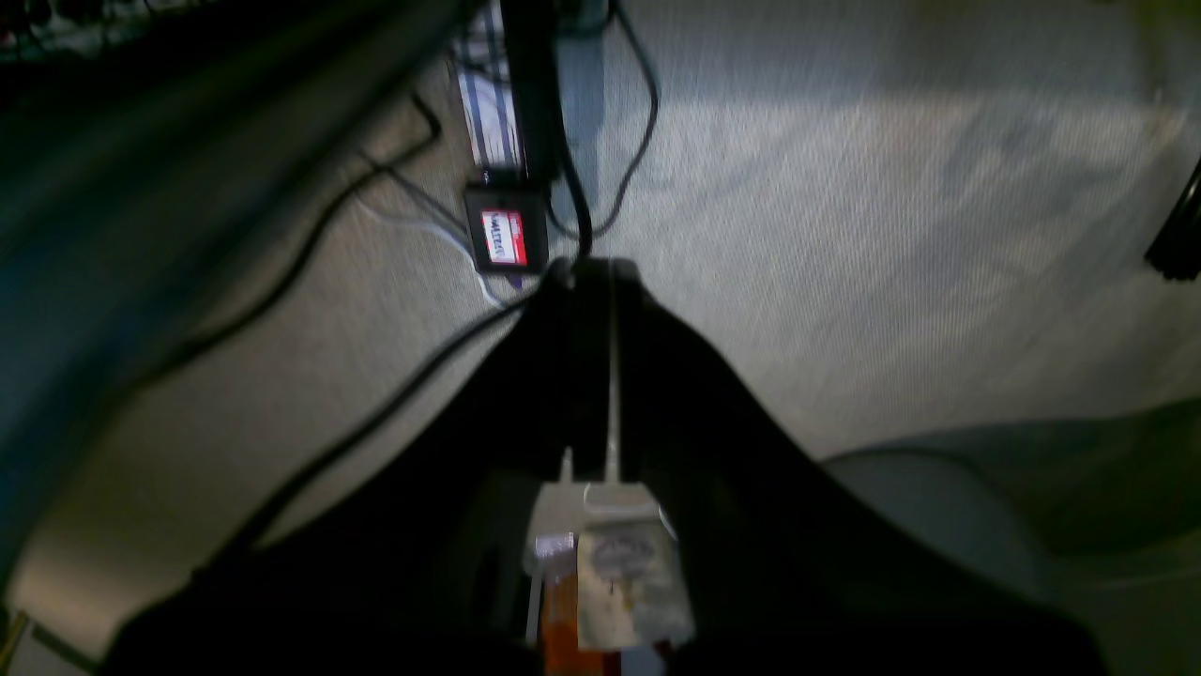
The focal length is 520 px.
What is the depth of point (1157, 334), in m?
0.78
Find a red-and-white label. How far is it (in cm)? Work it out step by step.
Location: (502, 222)
Edges: (500, 210), (508, 263)
Span in pixels = √((508 − 500)² + (263 − 210)²) = 54 px
True span ≈ 6.7 cm
Depth = focal length × true span ÷ span in pixels = 520 × 6.7 ÷ 54 = 64.5 cm
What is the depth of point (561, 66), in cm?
53.7
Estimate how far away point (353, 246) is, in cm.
66.4
